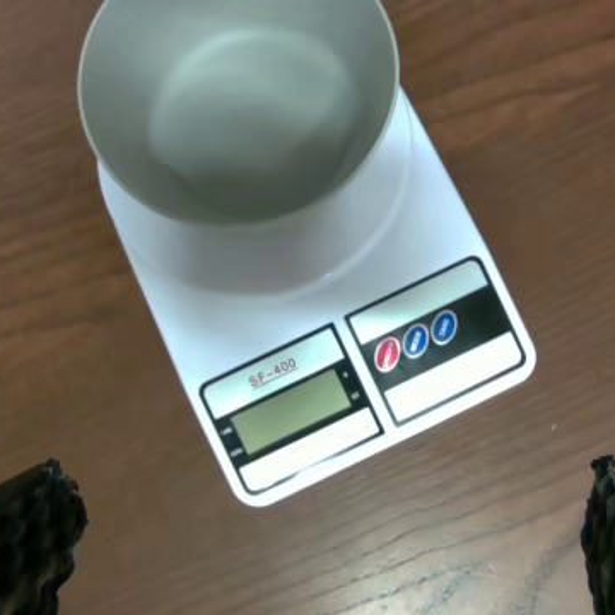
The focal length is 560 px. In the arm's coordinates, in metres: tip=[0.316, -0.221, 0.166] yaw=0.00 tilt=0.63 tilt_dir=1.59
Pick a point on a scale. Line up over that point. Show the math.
Scale: at (342, 327)
Where the gripper would land: (340, 444)
Gap right in the image ≈ 0.001 m
Gap up in the image ≈ 0.052 m
Image right, in the arm's axes = (cos(yaw), sin(yaw)) = (cos(0.00), sin(0.00)) = (1.000, 0.000)
Image up, in the arm's axes = (-sin(yaw), cos(yaw)) = (0.000, 1.000)
Move = gap right * image right + gap up * image up = 0.001 * (1.000, 0.000) + 0.052 * (0.000, 1.000) = (0.001, 0.052) m
New position = tip + move = (0.316, -0.221) + (0.001, 0.052) = (0.317, -0.169) m
Length of the move = sqrt(0.001^2 + 0.052^2) = 0.052 m
Lined up before the move (within 0.02 m)? 0.052 >= 0.02, so no
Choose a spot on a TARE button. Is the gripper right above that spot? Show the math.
TARE button: at (414, 342)
Where the gripper would land: (340, 444)
Gap right in the image ≈ 0.033 m
Gap up in the image ≈ 0.046 m
Image right, in the arm's axes = (cos(yaw), sin(yaw)) = (cos(0.00), sin(0.00)) = (1.000, 0.000)
Image up, in the arm's axes = (-sin(yaw), cos(yaw)) = (0.000, 1.000)
Move = gap right * image right + gap up * image up = 0.033 * (1.000, 0.000) + 0.046 * (0.000, 1.000) = (0.033, 0.046) m
New position = tip + move = (0.316, -0.221) + (0.033, 0.046) = (0.349, -0.175) m
Length of the move = sqrt(0.033^2 + 0.046^2) = 0.057 m
Lined up (within 0.02 m)? 0.057 >= 0.02, so no
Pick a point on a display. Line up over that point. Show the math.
Display: at (311, 400)
Where the gripper would land: (340, 444)
Gap right in the image ≈ -0.013 m
Gap up in the image ≈ 0.019 m
Image right, in the arm's axes = (cos(yaw), sin(yaw)) = (cos(0.00), sin(0.00)) = (1.000, 0.000)
Image up, in the arm's axes = (-sin(yaw), cos(yaw)) = (0.000, 1.000)
Move = gap right * image right + gap up * image up = -0.013 * (1.000, 0.000) + 0.019 * (0.000, 1.000) = (-0.013, 0.019) m
New position = tip + move = (0.316, -0.221) + (-0.013, 0.019) = (0.303, -0.202) m
Length of the move = sqrt((-0.013)^2 + 0.019^2) = 0.023 m
Lined up before the move (within 0.02 m)? 0.023 >= 0.02, so no
